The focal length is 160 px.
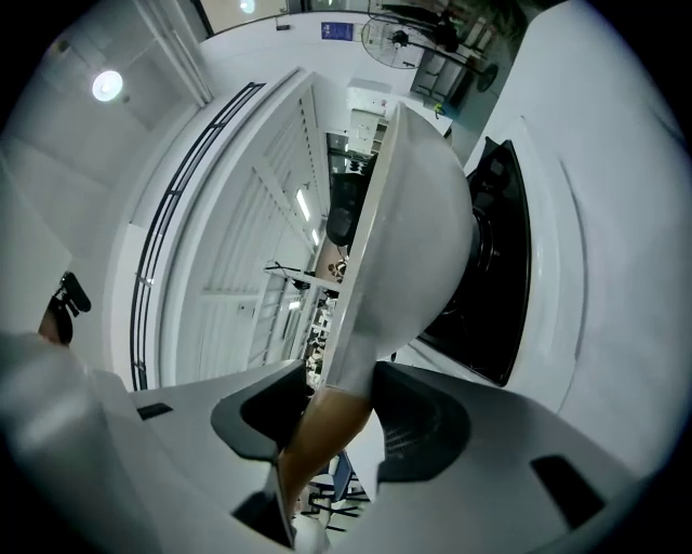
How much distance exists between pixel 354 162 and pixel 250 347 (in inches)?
193.31

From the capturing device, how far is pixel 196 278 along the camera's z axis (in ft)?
4.49

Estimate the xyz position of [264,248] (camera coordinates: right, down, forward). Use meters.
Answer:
(-1.590, -0.690, 3.150)

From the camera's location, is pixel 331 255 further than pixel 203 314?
Yes

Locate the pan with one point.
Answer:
[416,250]

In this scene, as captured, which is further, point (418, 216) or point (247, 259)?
point (247, 259)

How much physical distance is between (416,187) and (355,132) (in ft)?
11.99

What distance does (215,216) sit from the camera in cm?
139.9

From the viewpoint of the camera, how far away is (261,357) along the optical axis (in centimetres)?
171.2

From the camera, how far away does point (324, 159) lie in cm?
395.6

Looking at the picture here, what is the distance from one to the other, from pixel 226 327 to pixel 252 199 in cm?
219.4

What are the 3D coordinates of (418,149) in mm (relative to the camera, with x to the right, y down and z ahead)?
(43, -73, 71)

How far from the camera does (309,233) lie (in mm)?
4843

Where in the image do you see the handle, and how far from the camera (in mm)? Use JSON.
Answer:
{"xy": [319, 433], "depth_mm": 71}

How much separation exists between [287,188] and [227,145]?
1910mm

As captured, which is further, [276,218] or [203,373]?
[276,218]

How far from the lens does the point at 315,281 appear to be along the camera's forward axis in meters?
1.32

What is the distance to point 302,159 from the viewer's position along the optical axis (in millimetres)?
3360

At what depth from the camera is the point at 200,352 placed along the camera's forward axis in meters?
1.84
